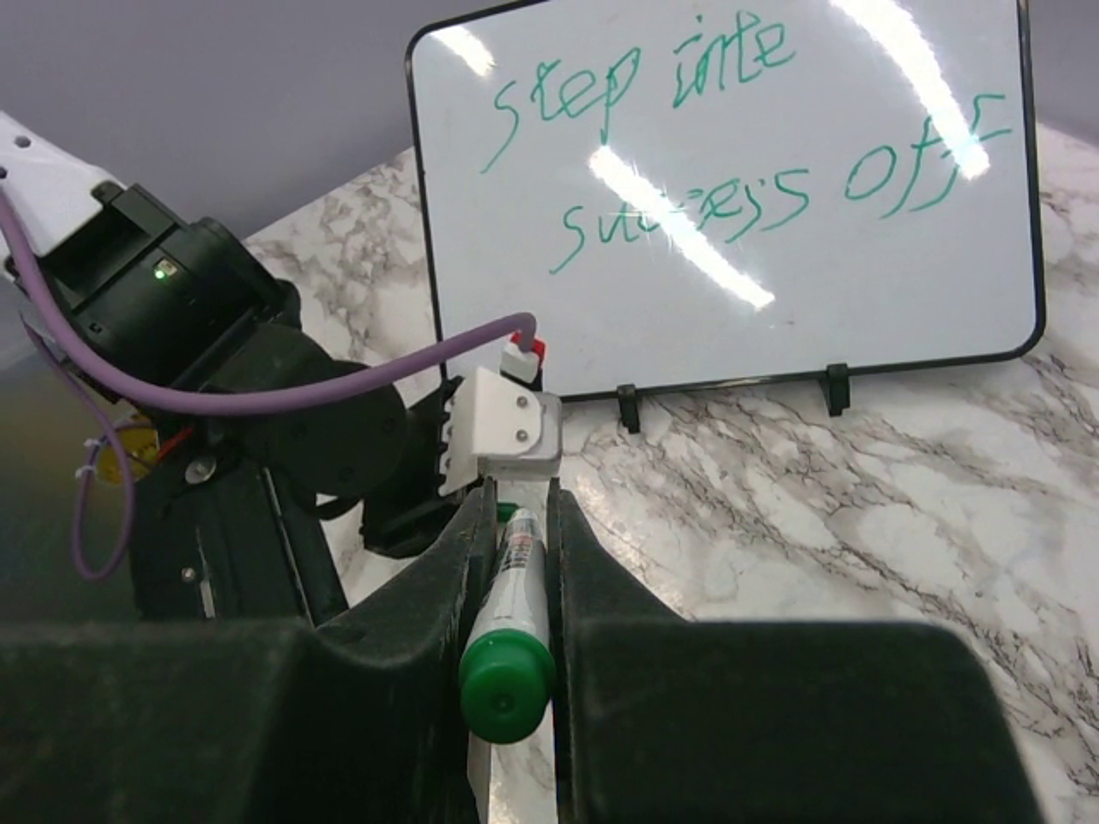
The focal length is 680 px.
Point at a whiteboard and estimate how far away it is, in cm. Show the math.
Position in the image: (718, 189)
Edge pixels: (425, 208), (1033, 163)
Apparent size = √((1033 − 425)² + (208 − 163)²) = 610 px
True size ≈ 41.6 cm
Depth = focal length × true size ÷ apparent size = 680 × 41.6 ÷ 610 = 46.4 cm
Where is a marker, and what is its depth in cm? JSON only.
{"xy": [505, 670], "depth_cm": 7.6}
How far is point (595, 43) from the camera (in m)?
0.482
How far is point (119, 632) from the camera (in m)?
0.035
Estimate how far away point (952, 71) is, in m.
0.426
